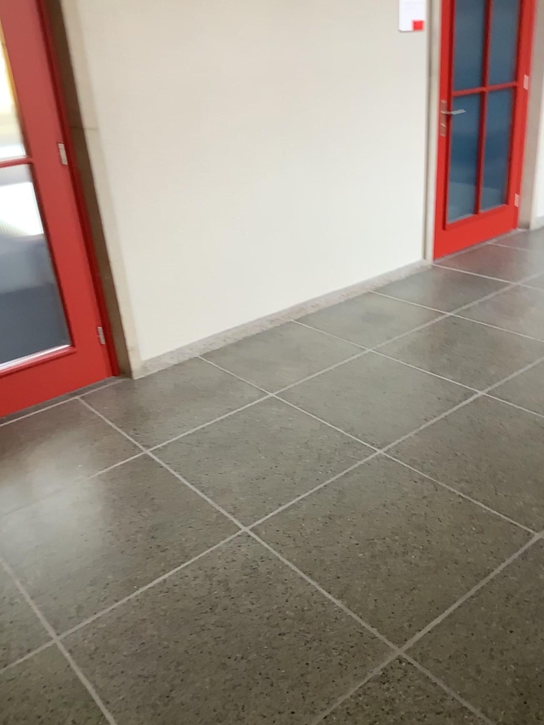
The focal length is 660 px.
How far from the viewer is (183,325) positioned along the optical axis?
11.6 feet

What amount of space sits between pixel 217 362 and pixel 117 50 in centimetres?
153

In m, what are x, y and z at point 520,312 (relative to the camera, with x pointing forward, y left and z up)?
(3.83, -1.44, 0.29)

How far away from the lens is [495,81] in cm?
477

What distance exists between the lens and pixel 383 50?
387cm

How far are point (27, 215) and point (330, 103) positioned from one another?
1.81 meters

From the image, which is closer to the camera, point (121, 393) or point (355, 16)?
point (121, 393)

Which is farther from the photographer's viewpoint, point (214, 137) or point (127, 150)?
point (214, 137)

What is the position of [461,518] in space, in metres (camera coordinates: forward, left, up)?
(2.24, -0.64, -0.53)

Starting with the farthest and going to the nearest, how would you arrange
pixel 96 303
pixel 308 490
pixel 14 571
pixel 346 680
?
pixel 96 303 → pixel 308 490 → pixel 14 571 → pixel 346 680

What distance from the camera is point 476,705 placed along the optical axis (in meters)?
1.61

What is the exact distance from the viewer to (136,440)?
112 inches

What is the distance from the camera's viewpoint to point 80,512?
242cm

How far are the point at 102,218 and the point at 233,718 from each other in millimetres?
2229

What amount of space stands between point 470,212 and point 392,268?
90 centimetres

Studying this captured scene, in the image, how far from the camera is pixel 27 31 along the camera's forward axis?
2.70 m

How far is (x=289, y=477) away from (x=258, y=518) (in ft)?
0.83

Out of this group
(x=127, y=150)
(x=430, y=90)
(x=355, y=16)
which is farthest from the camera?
(x=430, y=90)

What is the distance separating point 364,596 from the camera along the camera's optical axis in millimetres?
1958

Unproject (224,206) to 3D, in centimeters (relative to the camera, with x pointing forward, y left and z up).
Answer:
(350, 25, 82)

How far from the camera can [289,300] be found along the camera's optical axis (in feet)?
13.1

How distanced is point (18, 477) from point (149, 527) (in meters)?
0.68

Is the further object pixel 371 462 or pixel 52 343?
pixel 52 343
